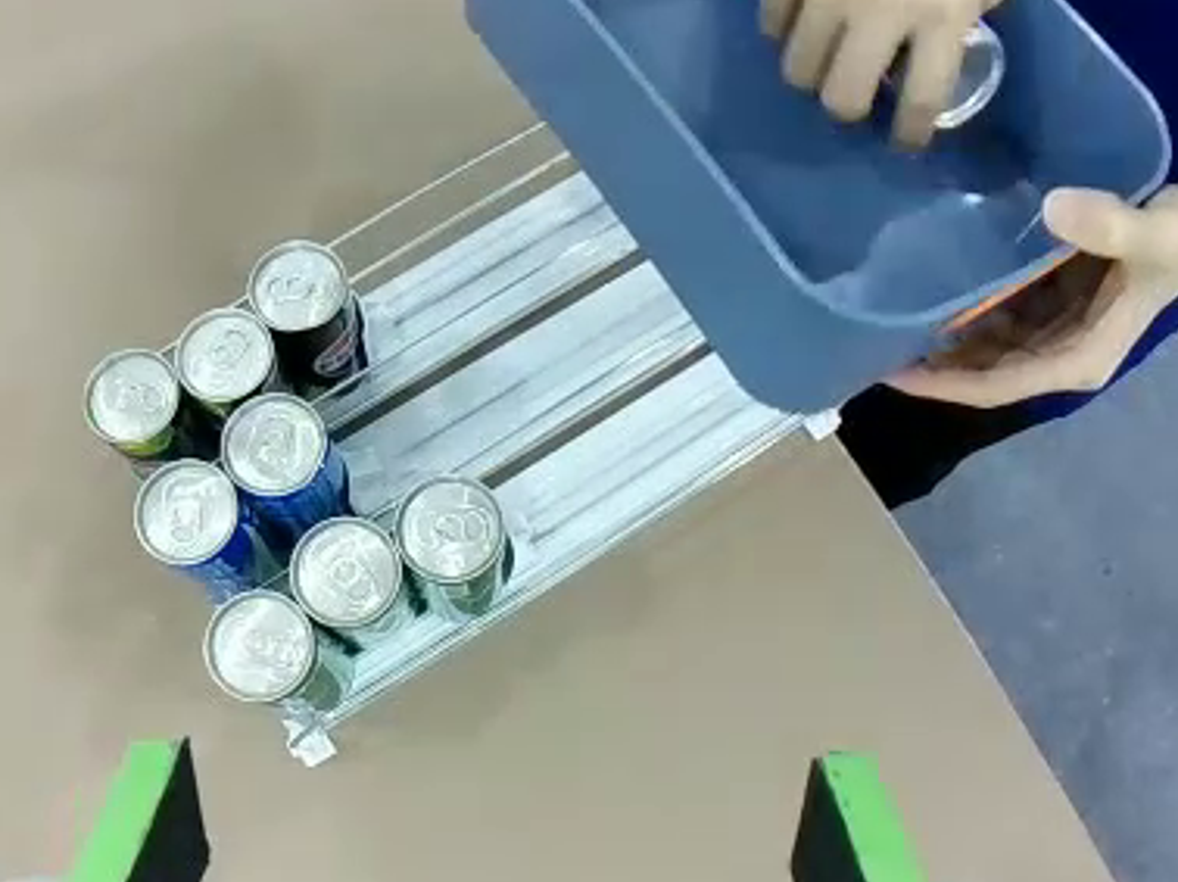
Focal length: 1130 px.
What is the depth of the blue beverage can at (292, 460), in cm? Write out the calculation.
Physical size ~ 4.9 cm
Edge pixels: (241, 491), (330, 438)
Size in the image = sqrt((330 - 241)**2 + (491 - 438)**2) = 104 px
Depth = focal length * physical size / size in the image = 1130 * 4.9 / 104 = 53.2 cm
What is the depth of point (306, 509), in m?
0.557
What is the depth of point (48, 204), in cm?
73.6
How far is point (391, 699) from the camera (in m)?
0.640
